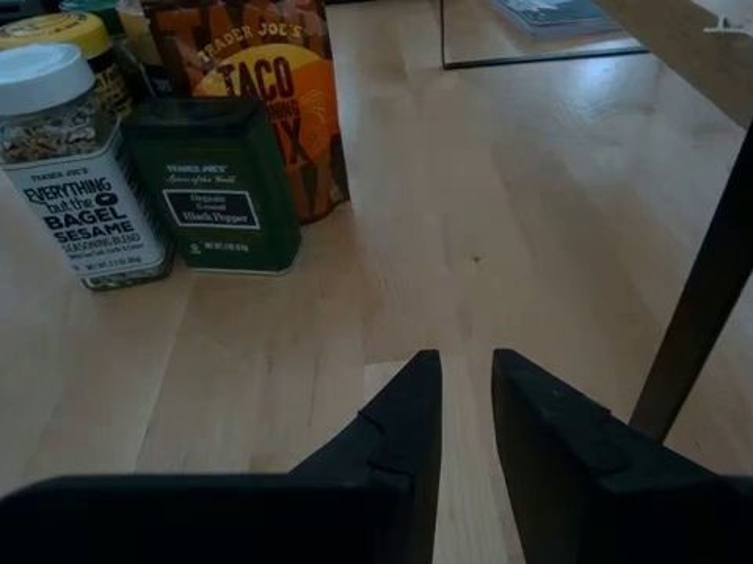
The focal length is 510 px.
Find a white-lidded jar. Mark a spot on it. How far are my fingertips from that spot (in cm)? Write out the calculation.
Where the fingertips would meet: at (467, 370), depth ~ 10.9 cm
White-lidded jar: at (25, 85), depth ~ 19.0 cm
Forward = object depth - fingertip depth = 19.0 - 10.9 = 8.1 cm
Right of the fingertips ~ -15.9 cm
Down from the fingertips ~ -9.4 cm
Straight-line distance = sqrt(forward**2 + right**2 + down**2) = sqrt(8.1**2 + (-15.9)**2 + (-9.4)**2) = 20.2 cm
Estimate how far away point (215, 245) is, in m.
0.252
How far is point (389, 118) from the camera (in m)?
0.385
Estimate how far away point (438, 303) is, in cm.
24.3
